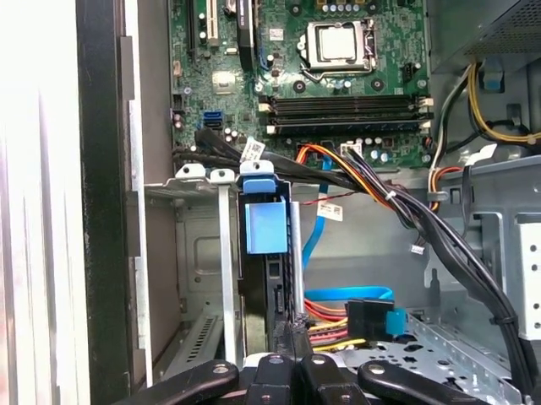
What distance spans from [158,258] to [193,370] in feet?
0.536

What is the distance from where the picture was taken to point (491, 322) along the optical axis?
20.8 centimetres

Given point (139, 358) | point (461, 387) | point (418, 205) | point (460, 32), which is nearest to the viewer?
point (139, 358)

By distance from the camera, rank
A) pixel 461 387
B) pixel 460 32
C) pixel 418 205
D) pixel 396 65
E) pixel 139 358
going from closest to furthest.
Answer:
pixel 139 358, pixel 461 387, pixel 418 205, pixel 460 32, pixel 396 65

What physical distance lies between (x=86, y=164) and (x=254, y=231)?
0.086 meters

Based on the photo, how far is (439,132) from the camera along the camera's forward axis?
0.315 meters

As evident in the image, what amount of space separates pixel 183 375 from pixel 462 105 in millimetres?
343

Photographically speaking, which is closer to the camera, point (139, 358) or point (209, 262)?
point (139, 358)

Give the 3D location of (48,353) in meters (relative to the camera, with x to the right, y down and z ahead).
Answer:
(-0.217, 0.143, 0.325)

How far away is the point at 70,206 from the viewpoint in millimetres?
327

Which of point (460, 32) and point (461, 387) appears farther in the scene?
point (460, 32)

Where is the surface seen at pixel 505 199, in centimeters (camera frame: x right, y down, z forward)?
(16.2, -0.5, 22.7)

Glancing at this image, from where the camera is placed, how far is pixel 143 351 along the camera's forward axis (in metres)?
0.162

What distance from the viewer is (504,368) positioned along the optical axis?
219mm

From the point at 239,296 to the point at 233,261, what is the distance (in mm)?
19

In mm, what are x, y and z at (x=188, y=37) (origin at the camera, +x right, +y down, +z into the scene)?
(-76, -160, 312)

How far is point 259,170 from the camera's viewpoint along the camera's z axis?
0.560 ft

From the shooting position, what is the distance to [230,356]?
0.174 meters

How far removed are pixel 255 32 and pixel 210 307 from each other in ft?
0.801

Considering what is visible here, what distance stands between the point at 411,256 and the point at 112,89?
0.301 metres

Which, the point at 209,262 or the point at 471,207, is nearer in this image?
the point at 471,207

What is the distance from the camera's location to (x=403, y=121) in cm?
28.7

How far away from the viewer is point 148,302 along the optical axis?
0.531 feet
